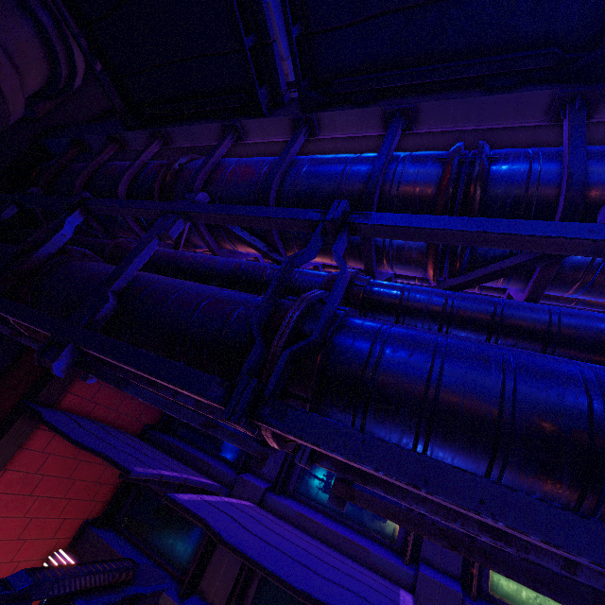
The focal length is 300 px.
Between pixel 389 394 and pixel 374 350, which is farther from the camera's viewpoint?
pixel 374 350

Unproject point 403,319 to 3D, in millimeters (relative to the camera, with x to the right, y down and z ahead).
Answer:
(1223, 213, 3676)

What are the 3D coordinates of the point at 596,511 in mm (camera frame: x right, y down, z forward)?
(1798, 1278, 1847)

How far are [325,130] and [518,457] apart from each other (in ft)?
16.2

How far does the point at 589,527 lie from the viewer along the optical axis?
1.49 meters

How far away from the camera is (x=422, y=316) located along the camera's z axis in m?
3.56

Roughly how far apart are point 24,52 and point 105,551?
41.3 feet

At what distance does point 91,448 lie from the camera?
5879 millimetres

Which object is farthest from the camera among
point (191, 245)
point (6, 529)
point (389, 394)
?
point (6, 529)

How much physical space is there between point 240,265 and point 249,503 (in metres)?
6.24

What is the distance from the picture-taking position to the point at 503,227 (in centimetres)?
267

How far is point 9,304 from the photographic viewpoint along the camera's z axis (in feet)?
13.4

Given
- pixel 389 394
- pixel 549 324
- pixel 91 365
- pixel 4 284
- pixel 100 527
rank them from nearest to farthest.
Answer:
1. pixel 389 394
2. pixel 549 324
3. pixel 91 365
4. pixel 4 284
5. pixel 100 527

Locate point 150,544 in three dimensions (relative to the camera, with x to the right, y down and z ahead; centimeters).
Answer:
(-461, 734, 919)

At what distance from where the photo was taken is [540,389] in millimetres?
2117

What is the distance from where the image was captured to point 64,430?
6.23 m

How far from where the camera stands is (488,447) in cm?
208

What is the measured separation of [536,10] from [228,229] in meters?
4.52

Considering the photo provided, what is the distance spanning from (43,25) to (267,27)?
217 inches

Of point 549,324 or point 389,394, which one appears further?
point 549,324

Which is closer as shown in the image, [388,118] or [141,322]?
[141,322]

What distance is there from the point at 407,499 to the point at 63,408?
357 inches

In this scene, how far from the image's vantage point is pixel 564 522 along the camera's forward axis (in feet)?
4.98
